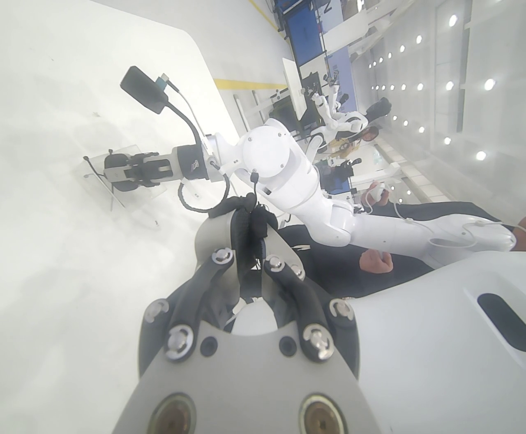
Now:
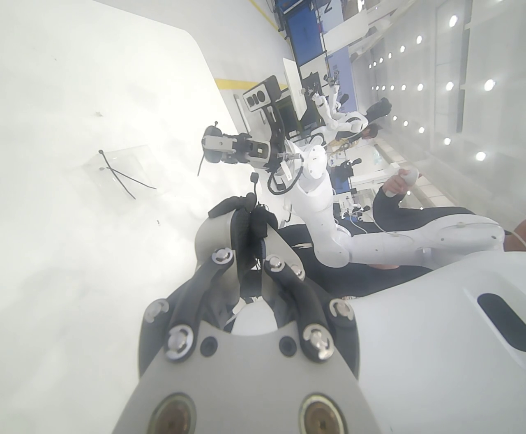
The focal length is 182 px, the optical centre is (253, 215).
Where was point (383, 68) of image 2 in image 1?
[383, 68]
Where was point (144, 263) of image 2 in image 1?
[143, 264]
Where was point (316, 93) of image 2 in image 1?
[316, 93]
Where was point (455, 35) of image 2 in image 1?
[455, 35]
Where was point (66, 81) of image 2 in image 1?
[63, 82]
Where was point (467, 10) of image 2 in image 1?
[467, 10]
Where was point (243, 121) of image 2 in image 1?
[243, 121]
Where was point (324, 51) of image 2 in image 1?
[324, 51]
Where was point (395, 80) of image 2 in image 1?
[395, 80]
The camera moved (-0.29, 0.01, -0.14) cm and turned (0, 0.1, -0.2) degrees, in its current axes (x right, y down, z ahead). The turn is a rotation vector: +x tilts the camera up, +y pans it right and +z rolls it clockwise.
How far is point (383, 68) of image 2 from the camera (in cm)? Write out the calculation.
Same point in image 1: (383, 68)
Lens distortion: small
Without the rotation = (383, 68) rotated by (0, -0.1, 0.2) degrees = (383, 69)
Shift in y = 69 − 68 = 1 px, too small to triangulate
Estimated depth ≈ 536.7 cm
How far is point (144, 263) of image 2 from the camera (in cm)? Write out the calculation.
Same point in image 1: (143, 264)
Lens distortion: small
Without the rotation = (143, 264) rotated by (0, -0.1, 0.2) degrees = (142, 264)
Shift in x = 142 − 144 = -2 px, too small to triangulate
Estimated depth ≈ 33.6 cm
